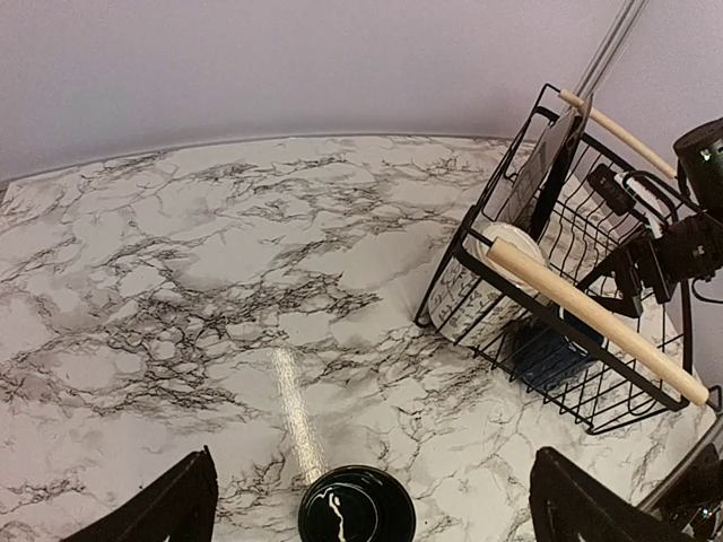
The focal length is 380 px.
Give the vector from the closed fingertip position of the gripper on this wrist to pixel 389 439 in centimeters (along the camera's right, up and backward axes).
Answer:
(2.0, -11.0, -27.1)

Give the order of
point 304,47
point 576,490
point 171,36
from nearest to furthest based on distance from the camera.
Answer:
point 576,490, point 171,36, point 304,47

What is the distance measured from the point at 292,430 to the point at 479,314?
215 millimetres

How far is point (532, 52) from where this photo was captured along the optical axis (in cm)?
59.6

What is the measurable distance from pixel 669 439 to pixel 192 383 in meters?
0.663

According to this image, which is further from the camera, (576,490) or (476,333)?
(476,333)

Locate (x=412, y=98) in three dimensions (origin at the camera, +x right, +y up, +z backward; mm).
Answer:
(79, 321, -627)

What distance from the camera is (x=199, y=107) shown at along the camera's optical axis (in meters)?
0.509

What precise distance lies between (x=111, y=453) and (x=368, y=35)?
63.3 cm

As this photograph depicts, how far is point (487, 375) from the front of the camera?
1.410 feet

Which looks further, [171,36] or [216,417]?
[171,36]

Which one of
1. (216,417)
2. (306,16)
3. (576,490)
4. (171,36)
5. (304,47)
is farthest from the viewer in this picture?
(304,47)

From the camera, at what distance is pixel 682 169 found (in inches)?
9.73

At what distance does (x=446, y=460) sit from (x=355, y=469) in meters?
0.137

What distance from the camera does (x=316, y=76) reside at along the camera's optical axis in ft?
1.759

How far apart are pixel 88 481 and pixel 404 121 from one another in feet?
2.357

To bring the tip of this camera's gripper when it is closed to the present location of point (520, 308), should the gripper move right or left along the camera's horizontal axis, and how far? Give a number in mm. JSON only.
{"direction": "right", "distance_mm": 145}

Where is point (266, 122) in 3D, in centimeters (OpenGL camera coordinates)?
(-16.9, 25.6, -57.6)

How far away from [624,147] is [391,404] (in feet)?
2.332

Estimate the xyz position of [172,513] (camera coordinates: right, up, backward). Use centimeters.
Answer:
(-4.5, -5.4, -6.8)

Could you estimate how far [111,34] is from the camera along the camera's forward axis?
0.357 m

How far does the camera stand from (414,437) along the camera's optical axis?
370 millimetres

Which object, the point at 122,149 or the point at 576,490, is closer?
the point at 576,490

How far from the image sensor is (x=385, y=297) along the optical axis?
1.509 ft

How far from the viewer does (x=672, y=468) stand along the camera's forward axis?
399 mm

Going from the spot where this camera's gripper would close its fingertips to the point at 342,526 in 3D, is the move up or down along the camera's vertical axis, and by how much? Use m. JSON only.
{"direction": "down", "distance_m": 0.172}

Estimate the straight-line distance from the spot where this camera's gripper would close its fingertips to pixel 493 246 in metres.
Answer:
0.211
